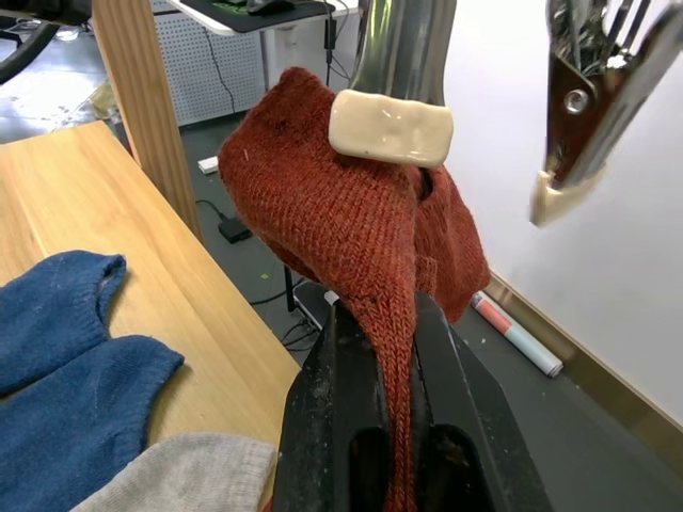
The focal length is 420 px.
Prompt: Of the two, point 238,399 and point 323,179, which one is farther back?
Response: Point 238,399

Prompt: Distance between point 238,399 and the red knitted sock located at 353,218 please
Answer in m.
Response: 0.194 m

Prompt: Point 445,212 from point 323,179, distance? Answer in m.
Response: 0.062 m

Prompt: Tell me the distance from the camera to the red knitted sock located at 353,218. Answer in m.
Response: 0.082 m

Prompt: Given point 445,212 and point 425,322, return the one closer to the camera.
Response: Point 425,322

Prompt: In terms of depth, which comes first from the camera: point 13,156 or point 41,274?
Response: Point 41,274

